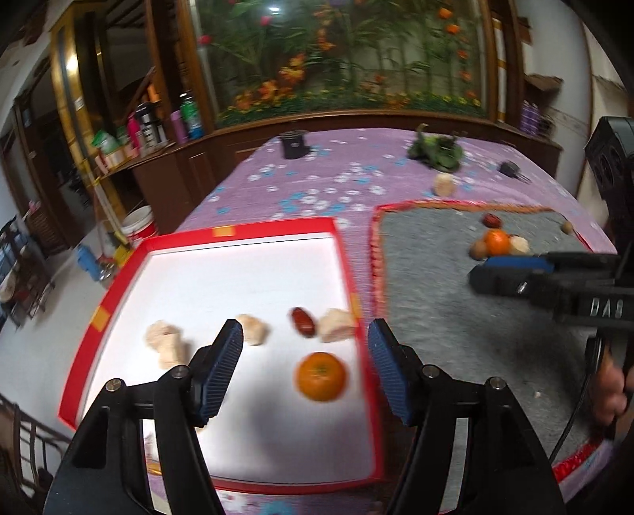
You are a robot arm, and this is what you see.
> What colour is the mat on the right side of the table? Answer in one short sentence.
The mat is grey.
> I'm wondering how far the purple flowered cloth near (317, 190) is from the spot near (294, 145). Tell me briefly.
roughly 201mm
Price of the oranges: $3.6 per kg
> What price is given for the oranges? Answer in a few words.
$3.6 per kg
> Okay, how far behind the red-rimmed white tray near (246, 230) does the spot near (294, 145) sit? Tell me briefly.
About 237mm further away.
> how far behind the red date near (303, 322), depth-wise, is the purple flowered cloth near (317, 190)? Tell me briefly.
216mm, approximately.
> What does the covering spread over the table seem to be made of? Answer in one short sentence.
It seems to be made of fabric.
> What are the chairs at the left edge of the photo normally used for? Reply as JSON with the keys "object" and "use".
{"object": "chair", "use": "sitting on"}
